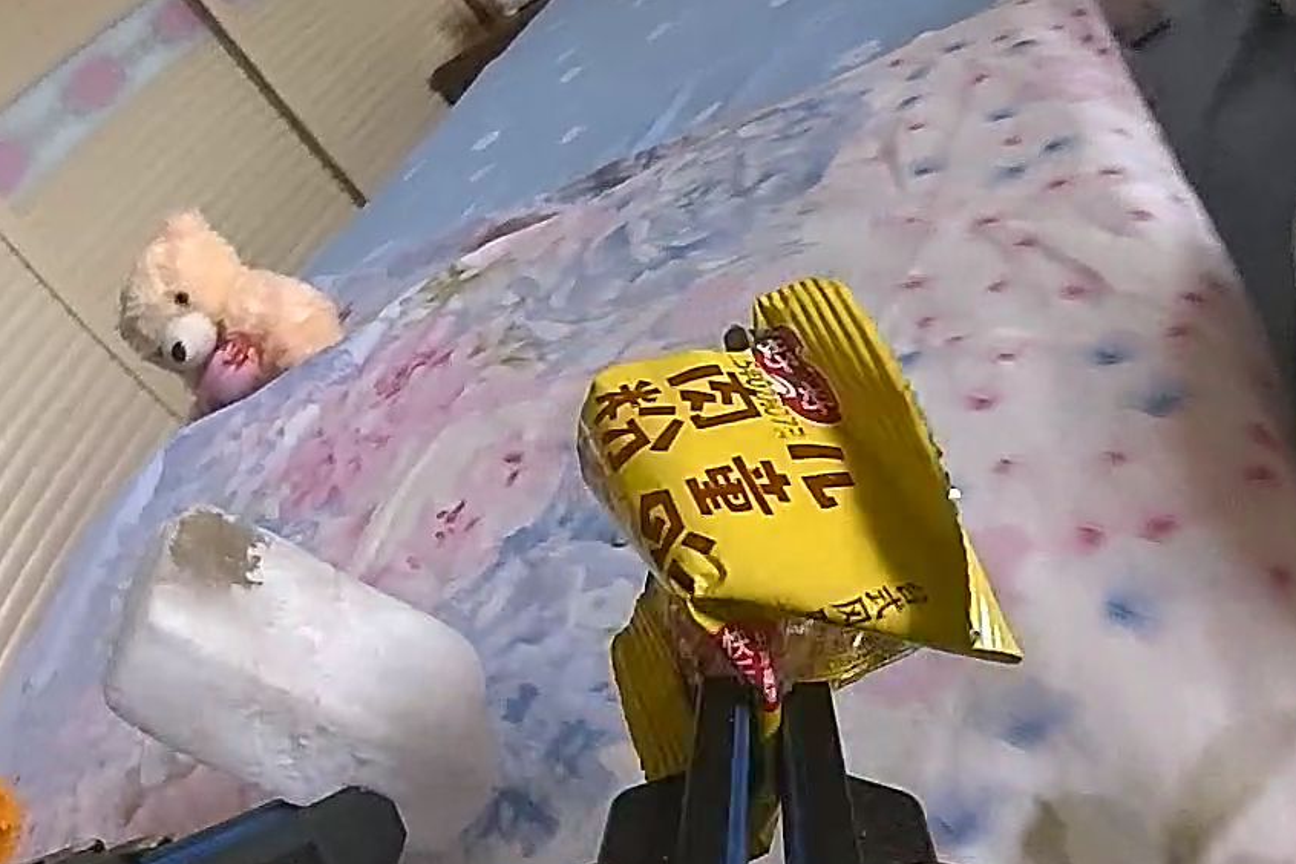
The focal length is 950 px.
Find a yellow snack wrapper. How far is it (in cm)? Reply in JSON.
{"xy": [777, 484], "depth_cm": 11.3}
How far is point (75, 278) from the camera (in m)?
1.41
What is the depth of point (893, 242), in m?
0.30
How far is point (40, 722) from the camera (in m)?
0.48
